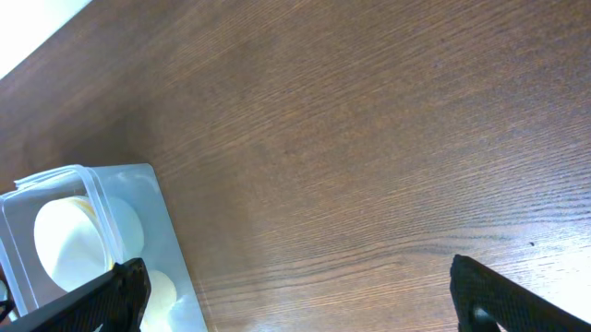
> Project the fingertip-to-container at <112, 183> vector onto the approach axis: how long is it?
[A] 0.107 m [B] 0.210 m
B
> How far should the hand move laterally to line up with the container at <112, 183>?
[A] left by 0.196 m [B] right by 0.196 m
A
